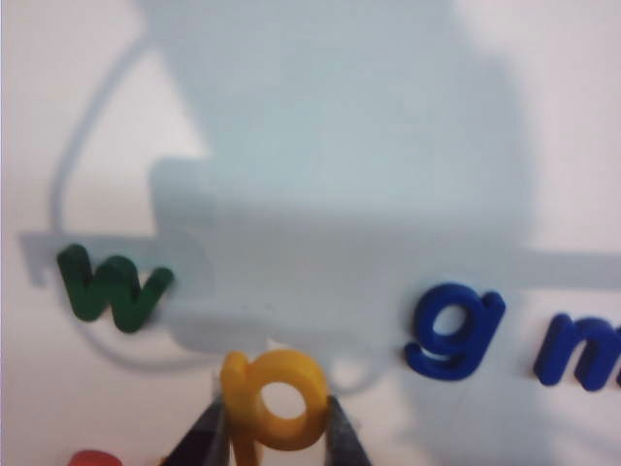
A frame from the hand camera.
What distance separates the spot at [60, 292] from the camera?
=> 0.140 meters
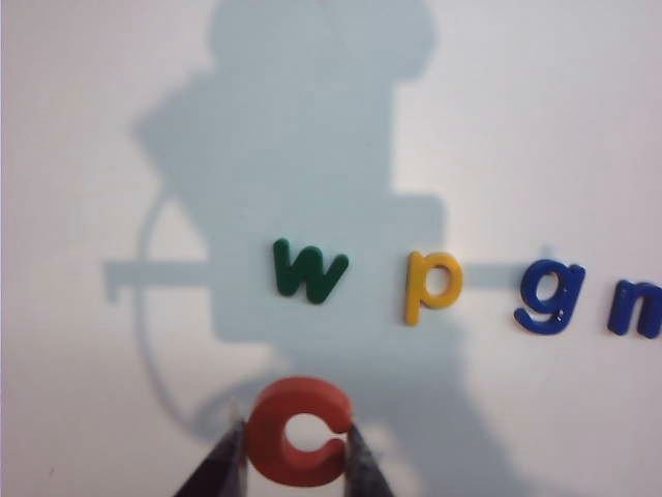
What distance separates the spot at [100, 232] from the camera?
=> 0.202 meters
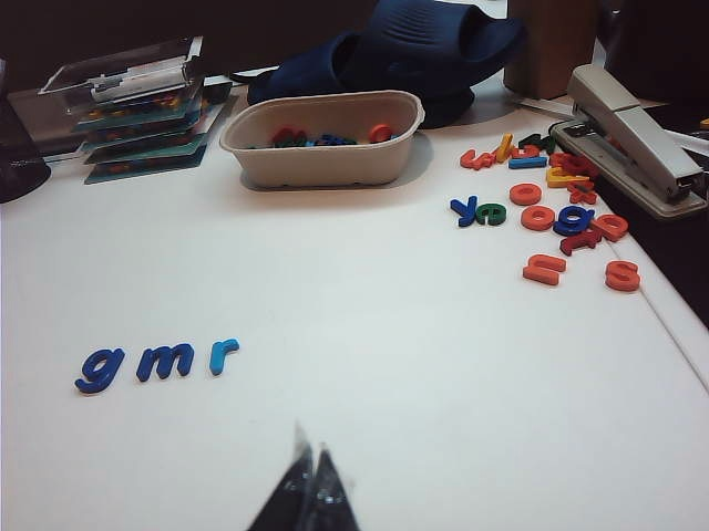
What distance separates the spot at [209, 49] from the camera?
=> 0.665 meters
